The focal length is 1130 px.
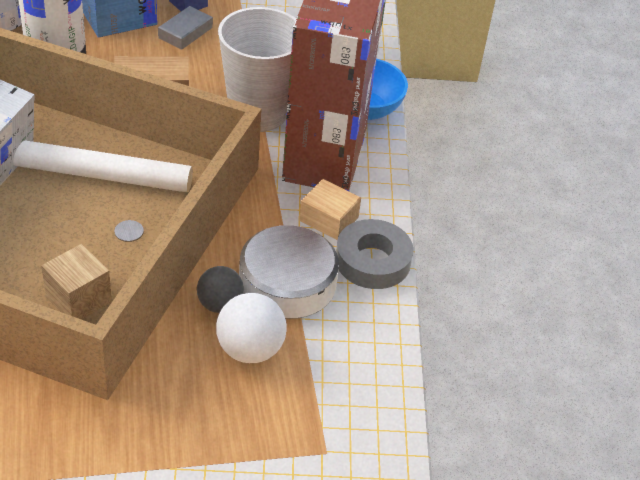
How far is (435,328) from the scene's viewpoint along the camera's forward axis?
2.198m

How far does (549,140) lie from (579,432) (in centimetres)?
82.1

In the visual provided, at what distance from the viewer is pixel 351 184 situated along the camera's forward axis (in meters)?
1.081

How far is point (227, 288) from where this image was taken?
0.931 metres

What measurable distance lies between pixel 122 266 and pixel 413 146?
5.428 ft

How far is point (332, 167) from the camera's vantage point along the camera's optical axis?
1.052 meters

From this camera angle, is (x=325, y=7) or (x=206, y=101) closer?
(x=325, y=7)

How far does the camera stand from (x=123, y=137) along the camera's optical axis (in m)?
1.099

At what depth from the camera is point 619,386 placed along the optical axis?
2.133 m

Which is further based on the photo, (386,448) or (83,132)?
(83,132)

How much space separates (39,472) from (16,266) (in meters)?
0.209

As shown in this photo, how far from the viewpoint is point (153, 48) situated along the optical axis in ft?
3.961

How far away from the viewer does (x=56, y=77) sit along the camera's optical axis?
108.9cm

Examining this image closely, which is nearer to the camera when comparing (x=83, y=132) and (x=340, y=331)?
(x=340, y=331)

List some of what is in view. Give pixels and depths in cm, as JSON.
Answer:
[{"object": "ball", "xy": [251, 328], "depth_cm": 88.3}]

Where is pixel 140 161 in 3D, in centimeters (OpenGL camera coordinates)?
(-16.6, 7.3, -103.9)

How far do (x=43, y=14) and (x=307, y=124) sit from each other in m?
0.282

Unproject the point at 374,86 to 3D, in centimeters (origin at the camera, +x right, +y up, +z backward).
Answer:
(5.7, 16.1, -117.9)
